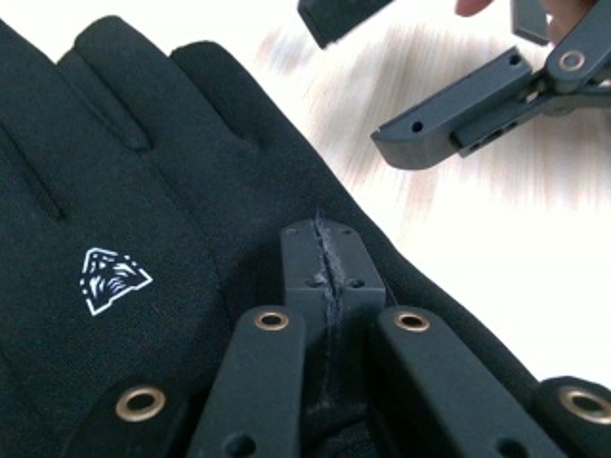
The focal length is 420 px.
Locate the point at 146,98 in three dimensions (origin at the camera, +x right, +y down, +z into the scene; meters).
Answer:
(-0.062, -0.051, 0.158)

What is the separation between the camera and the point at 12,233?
10.8 centimetres

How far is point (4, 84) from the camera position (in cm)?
14.8

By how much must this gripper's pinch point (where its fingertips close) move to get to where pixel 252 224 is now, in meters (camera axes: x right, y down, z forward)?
(-0.019, -0.009, 0.015)

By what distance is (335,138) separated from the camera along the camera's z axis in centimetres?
16.9

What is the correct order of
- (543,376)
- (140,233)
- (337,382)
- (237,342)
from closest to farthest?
(237,342) < (337,382) < (140,233) < (543,376)

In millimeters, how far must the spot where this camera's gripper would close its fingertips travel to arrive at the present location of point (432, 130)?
59

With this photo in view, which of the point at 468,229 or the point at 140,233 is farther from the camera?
the point at 468,229

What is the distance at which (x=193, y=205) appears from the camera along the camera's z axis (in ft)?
0.430

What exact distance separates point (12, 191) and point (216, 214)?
0.202 feet

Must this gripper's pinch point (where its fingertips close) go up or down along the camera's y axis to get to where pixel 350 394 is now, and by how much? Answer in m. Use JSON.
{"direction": "down", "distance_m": 0.027}

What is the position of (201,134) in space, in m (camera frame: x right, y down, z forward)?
(-0.038, -0.035, 0.150)

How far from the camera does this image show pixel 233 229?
0.416 feet

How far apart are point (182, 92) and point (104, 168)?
0.153 ft

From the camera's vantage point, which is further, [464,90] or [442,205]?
[442,205]

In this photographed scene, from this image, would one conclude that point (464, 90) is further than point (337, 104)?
No

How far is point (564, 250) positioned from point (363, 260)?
124 mm

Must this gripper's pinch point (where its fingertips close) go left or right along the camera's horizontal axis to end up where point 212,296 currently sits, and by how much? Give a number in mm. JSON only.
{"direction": "left", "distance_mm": 27}

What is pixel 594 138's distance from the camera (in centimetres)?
21.7

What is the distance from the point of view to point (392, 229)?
0.155m

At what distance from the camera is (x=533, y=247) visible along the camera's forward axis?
170 millimetres

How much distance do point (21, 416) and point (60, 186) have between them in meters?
0.072

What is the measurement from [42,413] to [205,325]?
3.9 cm

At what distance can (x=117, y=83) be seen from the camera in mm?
161

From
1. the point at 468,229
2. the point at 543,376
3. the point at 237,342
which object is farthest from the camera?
the point at 468,229

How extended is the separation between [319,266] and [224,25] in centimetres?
14.4

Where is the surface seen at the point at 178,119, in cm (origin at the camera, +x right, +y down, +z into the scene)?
(-4.8, -4.1, 15.3)
